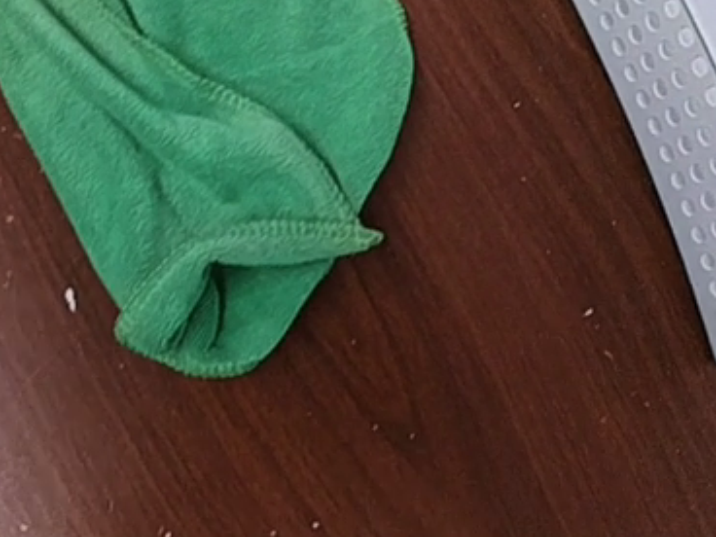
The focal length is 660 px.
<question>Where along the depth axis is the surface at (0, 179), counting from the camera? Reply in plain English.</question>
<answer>Roughly 23.8 centimeters from the viewpoint.</answer>
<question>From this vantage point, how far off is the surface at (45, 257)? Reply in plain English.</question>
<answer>I'd say 24.0 centimeters.</answer>
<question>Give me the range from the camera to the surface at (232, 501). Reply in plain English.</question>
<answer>Estimated at 24.9 centimeters.</answer>
